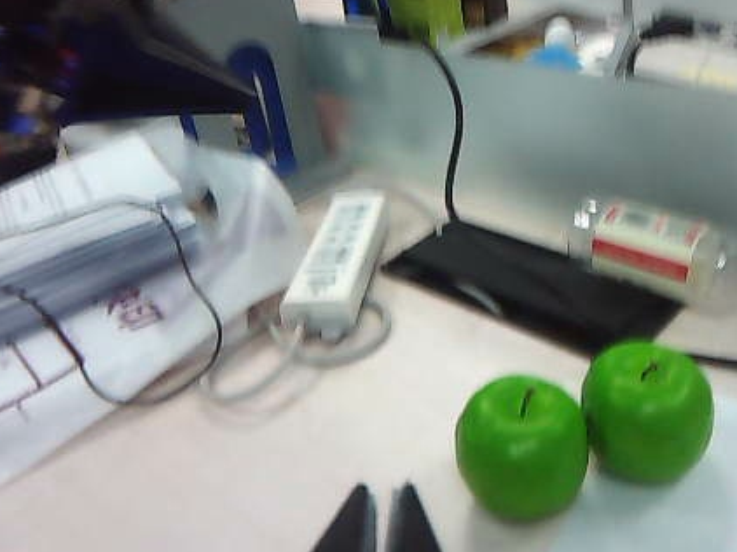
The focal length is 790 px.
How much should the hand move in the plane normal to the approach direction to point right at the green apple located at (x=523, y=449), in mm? 41 mm to the right and 278 mm down
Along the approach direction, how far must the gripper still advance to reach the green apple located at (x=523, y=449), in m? 0.242 m
